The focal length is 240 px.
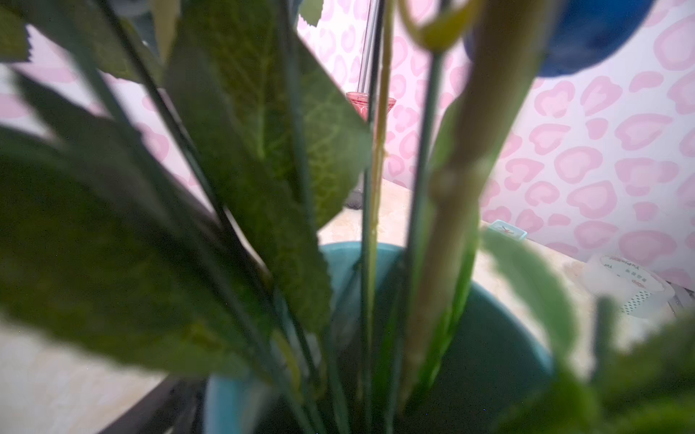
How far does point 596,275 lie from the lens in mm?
412

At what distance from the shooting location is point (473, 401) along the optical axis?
84 mm

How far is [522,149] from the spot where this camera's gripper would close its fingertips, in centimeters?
65.6

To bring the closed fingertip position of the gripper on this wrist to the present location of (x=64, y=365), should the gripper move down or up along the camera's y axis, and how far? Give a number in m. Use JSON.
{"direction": "down", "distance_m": 0.080}

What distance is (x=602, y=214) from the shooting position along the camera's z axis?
50.6cm

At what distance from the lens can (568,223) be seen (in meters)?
0.544

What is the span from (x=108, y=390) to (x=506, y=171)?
75.8cm

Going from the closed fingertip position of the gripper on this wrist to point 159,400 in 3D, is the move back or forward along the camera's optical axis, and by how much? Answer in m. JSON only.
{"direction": "back", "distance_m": 0.028}

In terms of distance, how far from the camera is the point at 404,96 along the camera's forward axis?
0.676m

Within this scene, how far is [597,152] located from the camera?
1.589 ft

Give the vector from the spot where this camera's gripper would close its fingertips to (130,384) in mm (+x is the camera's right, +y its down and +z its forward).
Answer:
(-190, 94, 129)

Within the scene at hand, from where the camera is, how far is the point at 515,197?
59.2 centimetres

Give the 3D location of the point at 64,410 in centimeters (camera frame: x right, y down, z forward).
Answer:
(-22.8, 15.1, 20.2)

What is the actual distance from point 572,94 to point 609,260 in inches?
11.98

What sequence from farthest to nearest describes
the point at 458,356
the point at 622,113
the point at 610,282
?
the point at 622,113 > the point at 610,282 > the point at 458,356

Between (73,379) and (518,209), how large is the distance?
0.795 metres

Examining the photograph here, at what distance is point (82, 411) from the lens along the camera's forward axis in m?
0.203

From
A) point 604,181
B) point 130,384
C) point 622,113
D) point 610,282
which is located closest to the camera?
point 130,384

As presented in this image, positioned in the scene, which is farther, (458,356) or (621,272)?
(621,272)

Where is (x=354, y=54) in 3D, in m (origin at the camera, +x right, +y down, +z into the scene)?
(0.044, -0.405, 0.648)

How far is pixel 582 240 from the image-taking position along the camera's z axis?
539 mm

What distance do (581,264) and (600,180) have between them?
166mm

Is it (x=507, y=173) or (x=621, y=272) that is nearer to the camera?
(x=621, y=272)

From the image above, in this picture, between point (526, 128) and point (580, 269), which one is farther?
point (526, 128)

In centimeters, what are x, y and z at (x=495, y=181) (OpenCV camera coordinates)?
(39.3, -8.4, 60.7)

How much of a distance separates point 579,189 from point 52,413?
84.1cm

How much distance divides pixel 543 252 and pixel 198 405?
63.4cm
